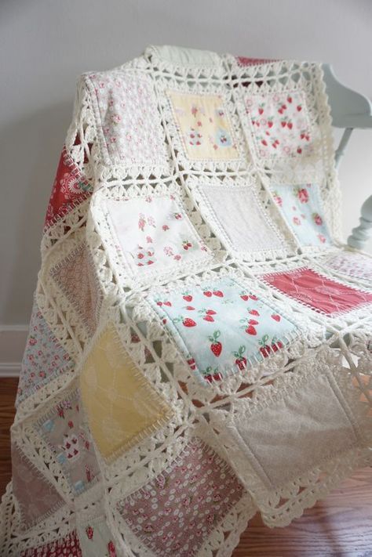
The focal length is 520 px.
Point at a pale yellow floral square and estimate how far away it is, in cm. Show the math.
Location: (118, 398)
Edges: (100, 335), (132, 445)
Apparent size = √((132 − 100)² + (445 − 335)²) = 115 px
Actual size ≈ 11.5 cm
Distance = focal length × actual size / apparent size = 520 × 11.5 / 115 = 52.0 cm
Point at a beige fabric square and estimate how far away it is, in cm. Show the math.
Location: (297, 431)
Edges: (248, 457), (347, 403)
Apparent size = √((347 − 248)² + (457 − 403)²) = 113 px
Actual size ≈ 11.3 cm
Distance = focal length × actual size / apparent size = 520 × 11.3 / 113 = 52.0 cm
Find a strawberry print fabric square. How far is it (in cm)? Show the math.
Location: (223, 327)
Edges: (152, 305), (289, 341)
Apparent size = √((289 − 152)² + (341 − 305)²) = 142 px
Actual size ≈ 14.4 cm
Distance = focal length × actual size / apparent size = 520 × 14.4 / 142 = 52.7 cm
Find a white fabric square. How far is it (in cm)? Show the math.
Location: (154, 233)
Edges: (107, 208), (205, 258)
Apparent size = √((205 − 107)² + (258 − 208)²) = 110 px
Actual size ≈ 14.4 cm
Distance = focal length × actual size / apparent size = 520 × 14.4 / 110 = 68.1 cm
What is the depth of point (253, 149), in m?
0.809
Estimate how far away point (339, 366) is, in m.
0.538
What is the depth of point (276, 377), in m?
0.522
